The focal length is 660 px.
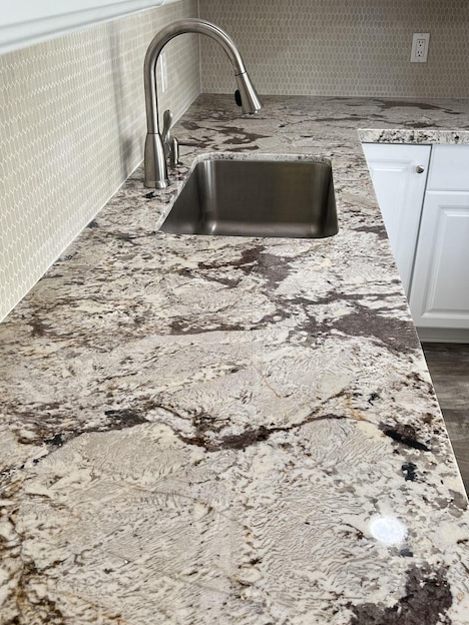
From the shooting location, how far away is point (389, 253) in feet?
4.19

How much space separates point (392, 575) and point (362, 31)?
8.40 feet

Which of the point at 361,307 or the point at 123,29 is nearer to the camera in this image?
the point at 361,307

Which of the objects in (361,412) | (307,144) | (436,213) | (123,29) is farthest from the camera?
(436,213)

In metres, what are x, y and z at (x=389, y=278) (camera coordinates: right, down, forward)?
(0.28, -0.06, 1.17)

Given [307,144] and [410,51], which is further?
[410,51]

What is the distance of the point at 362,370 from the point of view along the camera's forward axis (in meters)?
0.90

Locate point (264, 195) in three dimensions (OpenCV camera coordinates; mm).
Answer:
(89, -346, 1972)

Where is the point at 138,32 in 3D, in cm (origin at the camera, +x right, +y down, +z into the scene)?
(-25, -73, 176)

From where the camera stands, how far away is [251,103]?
1.33 meters

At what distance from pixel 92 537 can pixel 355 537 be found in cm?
25

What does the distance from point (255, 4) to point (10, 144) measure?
2.01 metres

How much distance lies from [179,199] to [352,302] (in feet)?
2.51

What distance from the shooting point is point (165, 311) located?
107 centimetres

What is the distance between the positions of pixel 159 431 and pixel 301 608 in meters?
0.29

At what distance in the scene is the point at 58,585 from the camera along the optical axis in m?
0.59

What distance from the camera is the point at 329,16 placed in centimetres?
270

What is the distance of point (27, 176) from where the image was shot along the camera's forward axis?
1.09m

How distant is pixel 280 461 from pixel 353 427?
0.36 ft

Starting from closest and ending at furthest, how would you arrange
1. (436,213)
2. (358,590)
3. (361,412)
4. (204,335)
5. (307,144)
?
1. (358,590)
2. (361,412)
3. (204,335)
4. (307,144)
5. (436,213)

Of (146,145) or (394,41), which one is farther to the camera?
(394,41)

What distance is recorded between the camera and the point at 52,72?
1176 mm

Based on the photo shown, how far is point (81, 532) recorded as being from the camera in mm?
642
